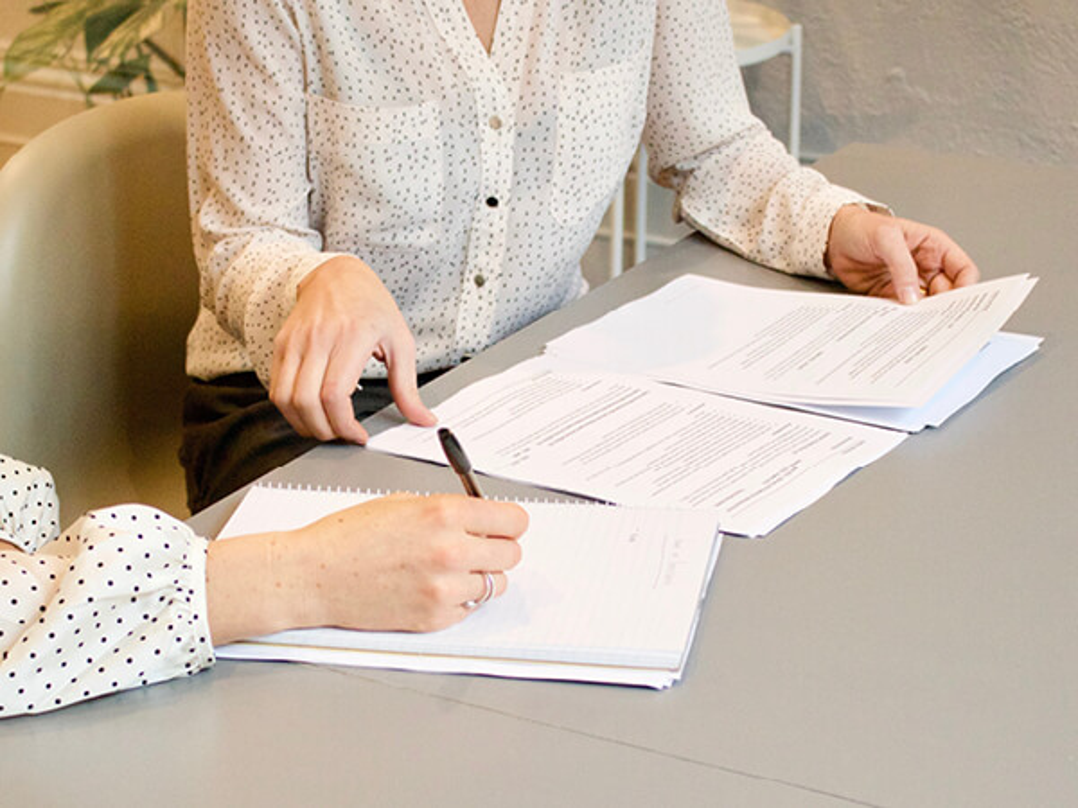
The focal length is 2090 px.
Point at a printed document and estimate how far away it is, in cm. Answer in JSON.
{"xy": [645, 442], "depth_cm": 112.7}
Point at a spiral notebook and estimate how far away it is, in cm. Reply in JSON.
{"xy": [545, 607], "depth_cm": 96.6}
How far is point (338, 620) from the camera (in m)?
0.96
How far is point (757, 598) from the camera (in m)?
0.98
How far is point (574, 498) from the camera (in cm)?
107.1
